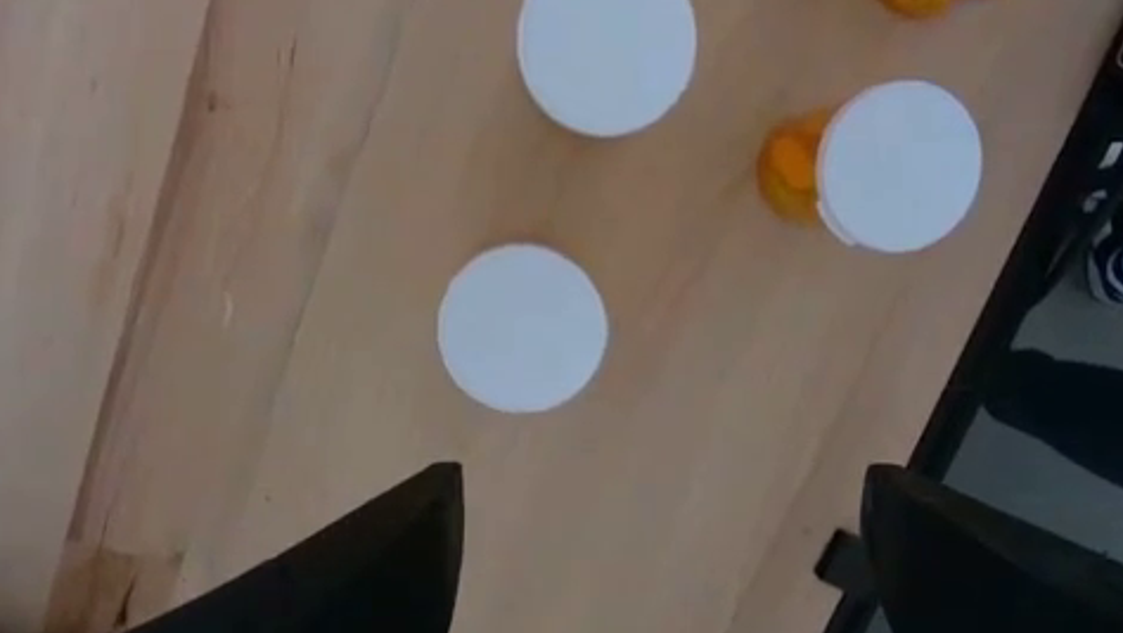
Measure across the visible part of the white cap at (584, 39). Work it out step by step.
Actual span ≈ 4.4 cm
Edge pixels: (517, 39), (695, 39)
Span in the image = 695 − 517 = 178 px
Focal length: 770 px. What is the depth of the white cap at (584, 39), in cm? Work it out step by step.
Depth = focal length × actual span / span in the image = 770 × 4.4 / 178 = 19.0 cm
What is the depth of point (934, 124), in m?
0.20
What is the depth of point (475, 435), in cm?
28.1
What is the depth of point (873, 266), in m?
0.29
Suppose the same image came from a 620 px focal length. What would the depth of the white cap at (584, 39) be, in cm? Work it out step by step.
Depth = focal length × actual span / span in the image = 620 × 4.4 / 178 = 15.3 cm
